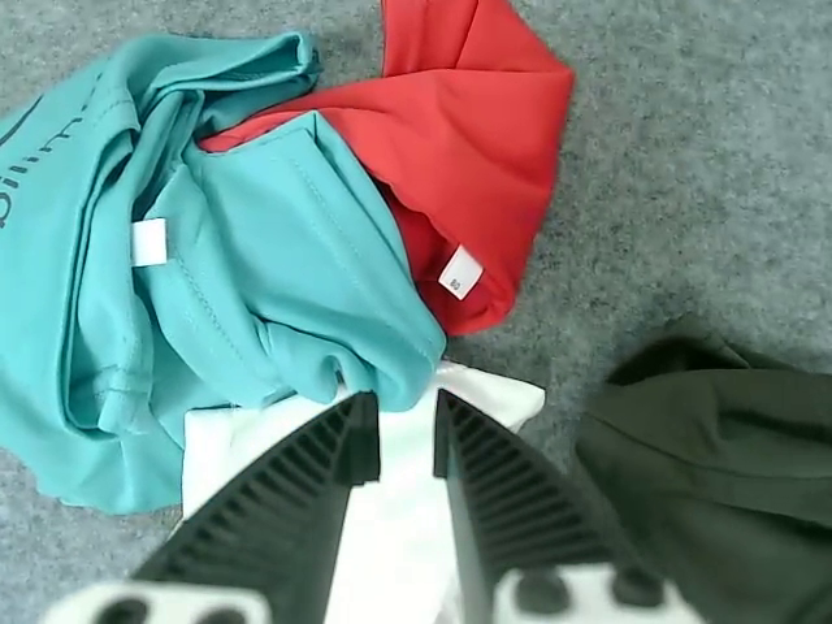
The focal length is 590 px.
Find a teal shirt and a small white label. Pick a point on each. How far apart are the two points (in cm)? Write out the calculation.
Teal shirt: pixel (281, 295), depth ~ 16.9 cm
Small white label: pixel (460, 276), depth ~ 18.4 cm
Offset in the image plane ~ 5.3 cm
Depth offset = 18.4 - 16.9 = 1.5 cm
Total distance = sqrt(offset in the image plane**2 + depth offset**2) = sqrt(5.3**2 + 1.5**2) = 5.5 cm
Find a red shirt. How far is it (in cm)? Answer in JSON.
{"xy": [455, 133], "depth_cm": 17.0}
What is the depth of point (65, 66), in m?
0.21
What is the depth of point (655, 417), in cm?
22.3
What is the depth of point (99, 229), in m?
0.15
